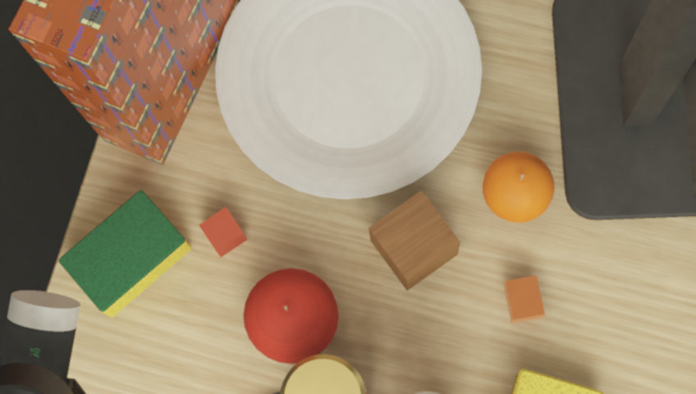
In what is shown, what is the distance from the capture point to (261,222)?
3.548 feet

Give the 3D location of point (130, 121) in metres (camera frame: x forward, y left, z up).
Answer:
(0.970, 0.173, 0.060)

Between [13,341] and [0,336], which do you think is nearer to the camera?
[13,341]

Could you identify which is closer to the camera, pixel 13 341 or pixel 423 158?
pixel 13 341

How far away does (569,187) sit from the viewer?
3.495ft

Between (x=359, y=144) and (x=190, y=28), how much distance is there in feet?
0.607

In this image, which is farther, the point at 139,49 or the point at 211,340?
the point at 211,340

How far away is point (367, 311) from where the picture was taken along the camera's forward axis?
3.471 feet

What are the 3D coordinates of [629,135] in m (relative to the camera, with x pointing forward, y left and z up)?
(1.074, -0.247, 0.054)

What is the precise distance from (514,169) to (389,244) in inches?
4.82

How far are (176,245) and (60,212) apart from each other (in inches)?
35.20

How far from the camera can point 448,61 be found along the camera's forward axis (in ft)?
3.597

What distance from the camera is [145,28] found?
0.919m

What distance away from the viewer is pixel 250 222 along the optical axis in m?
1.082

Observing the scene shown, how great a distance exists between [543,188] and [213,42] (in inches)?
12.70

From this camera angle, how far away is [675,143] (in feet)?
3.512

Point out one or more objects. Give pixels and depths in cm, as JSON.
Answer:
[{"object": "block", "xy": [524, 299], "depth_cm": 103.2}]

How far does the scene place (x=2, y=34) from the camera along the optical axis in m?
1.510
